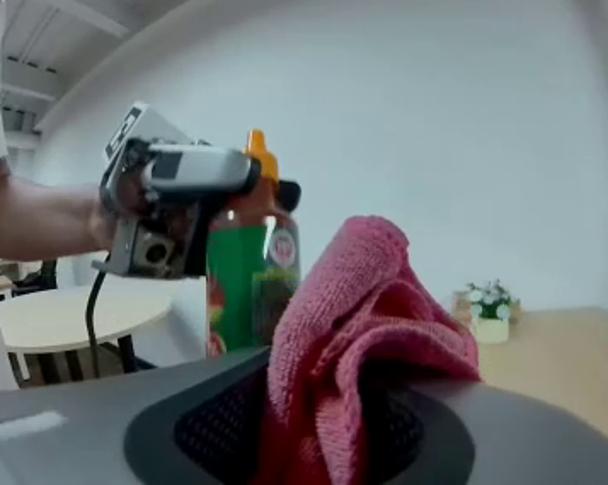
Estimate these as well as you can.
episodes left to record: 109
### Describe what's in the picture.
A hand-held gripper device holds a bottle with an orange cap and green label, with a pink cloth in the foreground and tables and a small potted plant in a white-walled room behind.

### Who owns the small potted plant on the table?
I can't tell who owns the plant from a photo.

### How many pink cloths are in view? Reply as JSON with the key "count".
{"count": 1}

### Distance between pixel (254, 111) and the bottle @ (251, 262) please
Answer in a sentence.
They're about 125.7 cm apart.

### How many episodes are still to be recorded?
There are 109 episodes left to record.

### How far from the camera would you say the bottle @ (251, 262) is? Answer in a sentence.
That's 12.2 cm.

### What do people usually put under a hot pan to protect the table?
A trivet

